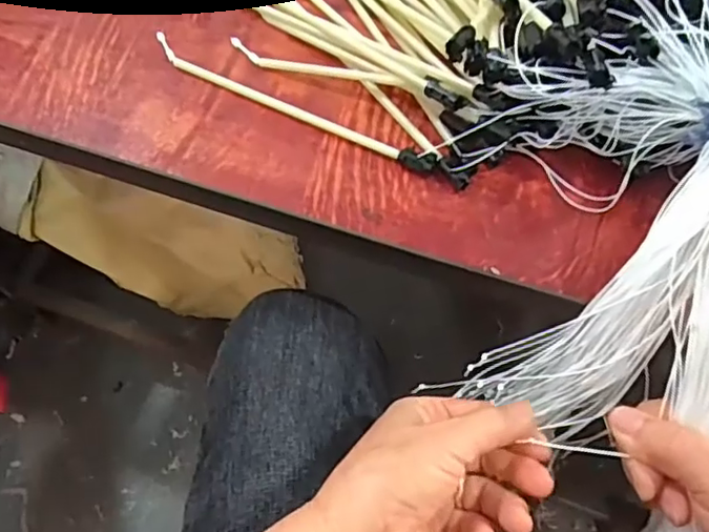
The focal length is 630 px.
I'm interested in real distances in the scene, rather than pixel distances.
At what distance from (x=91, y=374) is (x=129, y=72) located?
69.0 centimetres

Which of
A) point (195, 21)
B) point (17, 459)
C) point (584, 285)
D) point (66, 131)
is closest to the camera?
point (584, 285)

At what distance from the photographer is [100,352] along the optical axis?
39.37 inches

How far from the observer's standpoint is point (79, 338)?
1012mm

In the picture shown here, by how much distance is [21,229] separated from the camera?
0.774 metres

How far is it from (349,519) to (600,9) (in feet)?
0.956

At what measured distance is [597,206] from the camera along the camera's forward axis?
38.3 cm

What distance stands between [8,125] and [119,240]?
439 mm

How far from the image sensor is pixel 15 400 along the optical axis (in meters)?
0.984

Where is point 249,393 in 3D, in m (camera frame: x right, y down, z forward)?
(-0.064, 0.078, 0.381)

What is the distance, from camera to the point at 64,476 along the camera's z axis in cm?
93.6

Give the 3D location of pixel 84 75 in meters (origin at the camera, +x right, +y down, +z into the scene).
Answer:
(-0.192, -0.136, 0.440)

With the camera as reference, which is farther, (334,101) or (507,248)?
(334,101)

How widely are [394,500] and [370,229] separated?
0.160m

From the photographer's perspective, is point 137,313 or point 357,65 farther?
point 137,313

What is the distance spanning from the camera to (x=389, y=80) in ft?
1.350

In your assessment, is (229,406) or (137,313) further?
(137,313)

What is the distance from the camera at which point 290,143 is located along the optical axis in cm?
41.1

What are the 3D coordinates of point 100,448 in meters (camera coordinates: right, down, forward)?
(-0.393, 0.282, 0.957)

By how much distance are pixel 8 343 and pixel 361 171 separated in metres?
0.858

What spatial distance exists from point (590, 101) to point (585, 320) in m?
0.122

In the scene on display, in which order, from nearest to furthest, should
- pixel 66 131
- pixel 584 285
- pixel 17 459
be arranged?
1. pixel 584 285
2. pixel 66 131
3. pixel 17 459

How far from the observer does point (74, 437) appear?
0.962 meters
